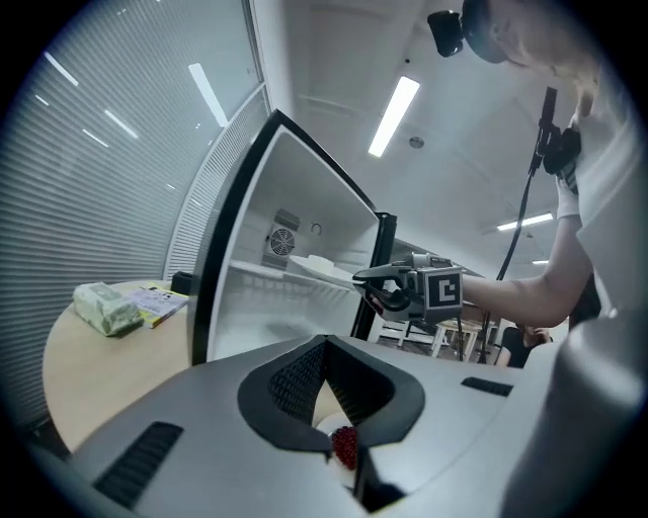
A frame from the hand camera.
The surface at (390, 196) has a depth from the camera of 293.6 centimetres.
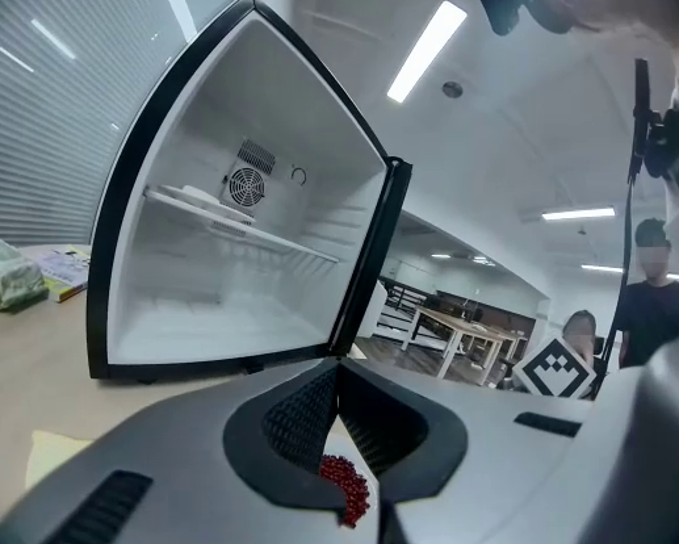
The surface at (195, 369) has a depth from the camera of 20.8 centimetres.
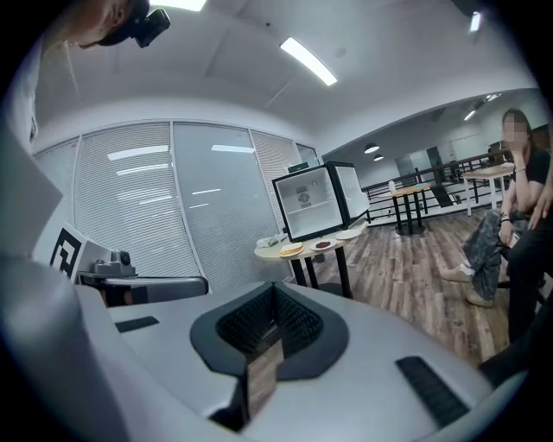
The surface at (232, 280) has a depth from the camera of 130.9 centimetres.
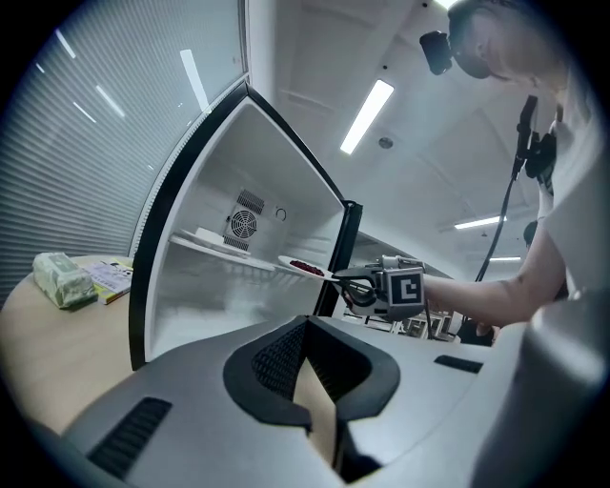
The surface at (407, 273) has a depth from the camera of 18.0 centimetres.
